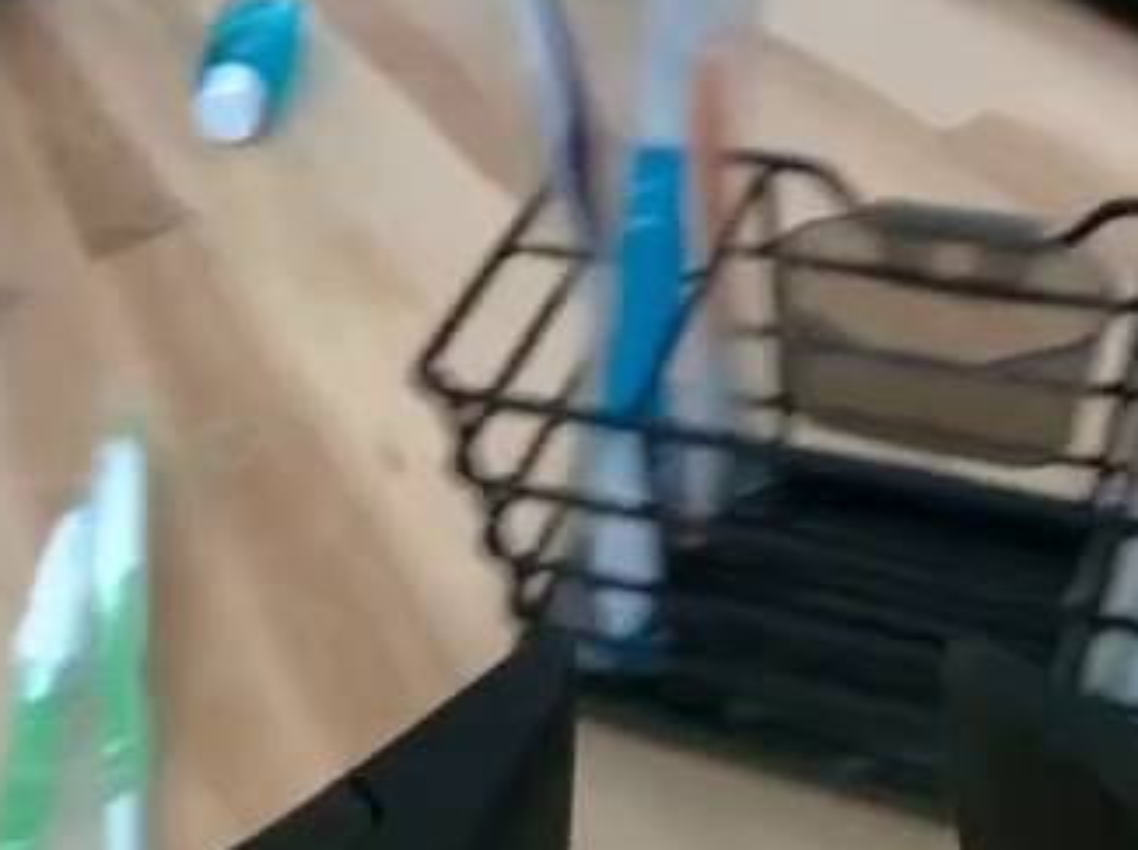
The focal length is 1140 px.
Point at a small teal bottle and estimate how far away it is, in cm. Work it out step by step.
Pixel: (250, 54)
Opposite edges: (203, 53), (293, 80)
Size in pixels = √((293 - 203)² + (80 - 53)²) = 94 px
True size ≈ 3.7 cm
Depth = focal length · true size / size in pixels = 1140 · 3.7 / 94 = 44.9 cm
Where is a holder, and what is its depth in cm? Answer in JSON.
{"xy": [898, 543], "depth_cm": 26.7}
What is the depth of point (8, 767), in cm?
25.8
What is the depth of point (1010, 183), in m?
0.363
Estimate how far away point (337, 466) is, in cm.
31.9
